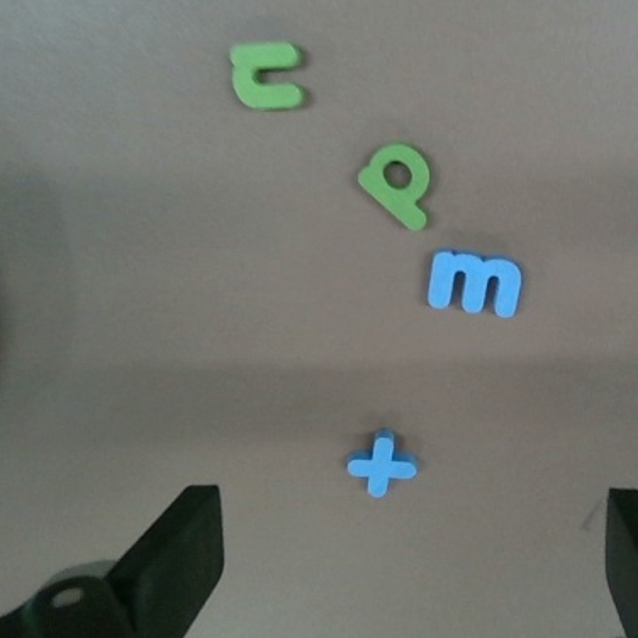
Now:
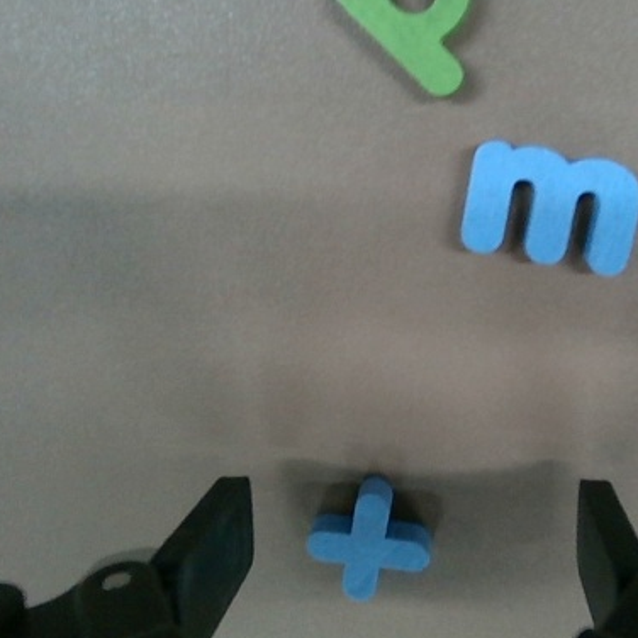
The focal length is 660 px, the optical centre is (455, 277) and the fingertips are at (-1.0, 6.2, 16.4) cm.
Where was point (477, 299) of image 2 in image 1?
[437, 331]
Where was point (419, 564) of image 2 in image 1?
[411, 474]
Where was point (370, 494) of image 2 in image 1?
[381, 438]
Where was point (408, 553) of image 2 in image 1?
[405, 468]
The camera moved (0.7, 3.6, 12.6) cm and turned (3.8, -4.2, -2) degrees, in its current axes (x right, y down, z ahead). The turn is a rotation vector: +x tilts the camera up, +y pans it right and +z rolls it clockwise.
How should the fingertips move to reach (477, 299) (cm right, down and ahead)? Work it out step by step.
Match in image 1: (437, 331)
Lens distortion: small
With the camera's turn undone = (437, 331) rotated by (-3.8, 4.2, 2) degrees = (483, 376)
Parallax in y = 376 - 299 = 77 px
Pixels from centre = 376 - 277 = 99 px
Depth = (focal length * move down - pixels from centre * move ahead) / parallax = (660 * 3.6 - 99 * 12.6) / 77 = (2376 - 1247.4) / 77 = 1128.6 / 77 = 14.7 cm
Right of the camera = (x - centre x) * depth / focal length = (477 - 455) * 14.7 / 660 = 0.5 cm
Down from the camera = (y - centre y) * depth / focal length = (299 - 277) * 14.7 / 660 = 0.5 cm
Offset = (right, down, depth) - fingertips = (0.5, 0.5, 14.7) - (-1.0, 6.2, 16.4) = (1.5, -5.7, -1.7) cm
Between the fingers? no
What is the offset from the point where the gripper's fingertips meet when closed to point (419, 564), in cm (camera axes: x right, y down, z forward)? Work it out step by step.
Match in image 1: (411, 474)
Lens distortion: small
With the camera's turn undone = (411, 474) rotated by (-3.8, 4.2, 2) degrees = (451, 521)
Parallax in y = 521 - 564 = -43 px
Pixels from centre = 521 - 277 = 244 px
Depth = (focal length * move down - pixels from centre * move ahead) / parallax = (660 * 3.6 - 244 * 12.6) / (-43) = (2376 - 3074.4) / (-43) = -698.4 / (-43) = 16.2 cm
Right of the camera = (x - centre x) * depth / focal length = (419 - 455) * 16.2 / 660 = -0.9 cm
Down from the camera = (y - centre y) * depth / focal length = (564 - 277) * 16.2 / 660 = 7.0 cm
Offset = (right, down, depth) - fingertips = (-0.9, 7.0, 16.2) - (-1.0, 6.2, 16.4) = (0.1, 0.8, -0.2) cm
Between the fingers? yes
